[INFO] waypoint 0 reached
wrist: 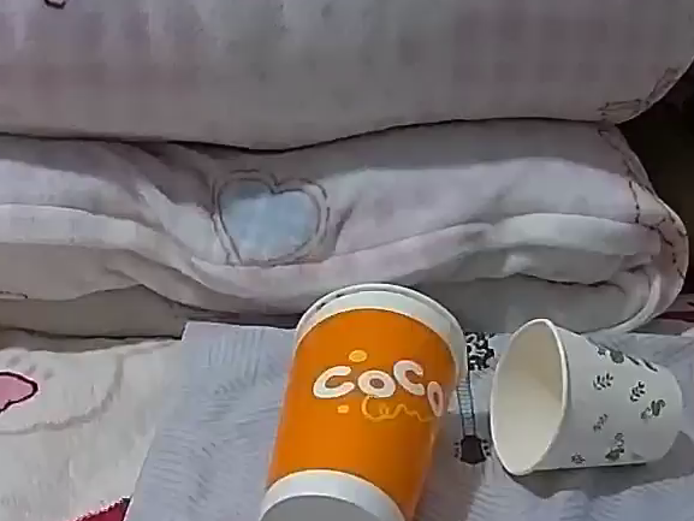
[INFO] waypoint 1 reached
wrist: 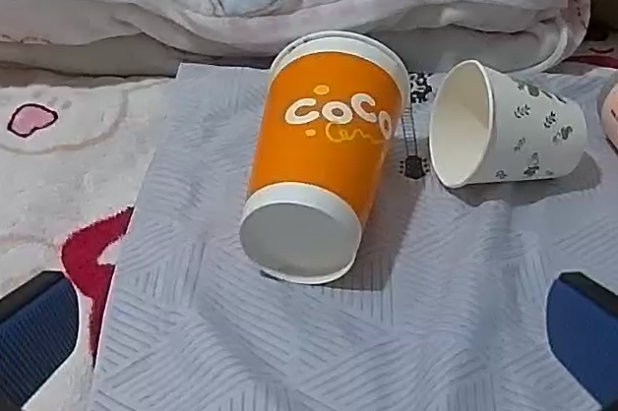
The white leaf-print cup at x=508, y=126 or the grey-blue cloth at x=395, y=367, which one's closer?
grey-blue cloth
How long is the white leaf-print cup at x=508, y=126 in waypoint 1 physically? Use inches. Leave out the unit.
3.9
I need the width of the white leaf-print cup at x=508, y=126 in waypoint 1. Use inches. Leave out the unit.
2.6
